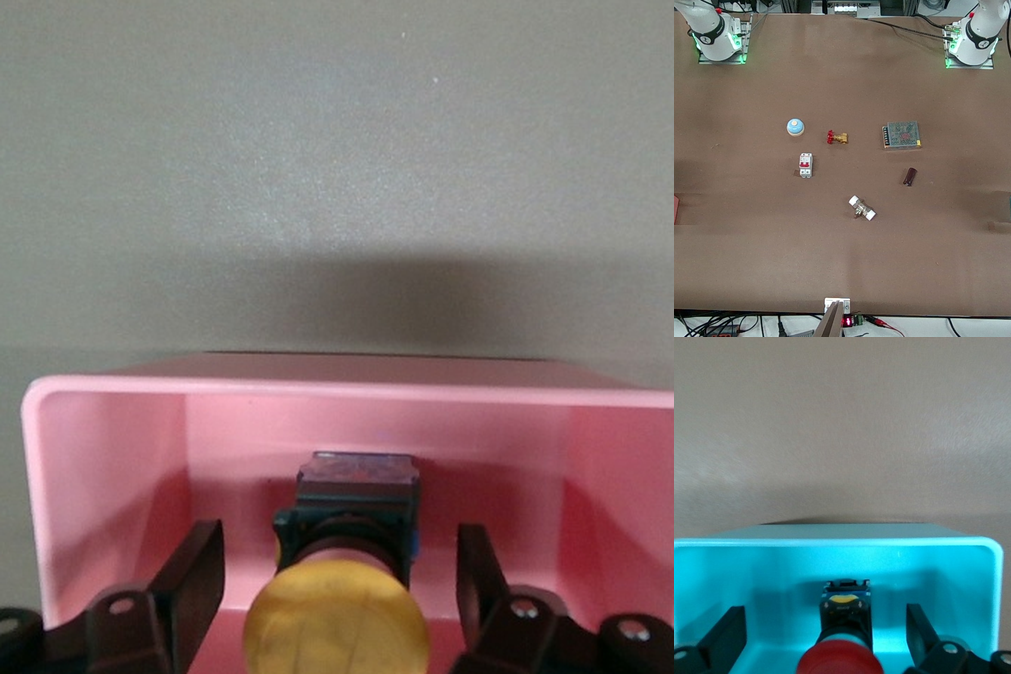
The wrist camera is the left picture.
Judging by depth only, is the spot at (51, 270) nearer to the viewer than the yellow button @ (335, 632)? Nope.
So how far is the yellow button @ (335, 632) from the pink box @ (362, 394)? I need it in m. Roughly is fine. Best guess: 0.05 m.
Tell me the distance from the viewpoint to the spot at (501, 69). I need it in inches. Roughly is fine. 7 in or so.
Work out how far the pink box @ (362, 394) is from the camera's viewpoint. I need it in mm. Somewhere near 121 mm.
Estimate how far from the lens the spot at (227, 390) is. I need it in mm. I'd say 124 mm.
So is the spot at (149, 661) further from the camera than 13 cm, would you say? Nope.
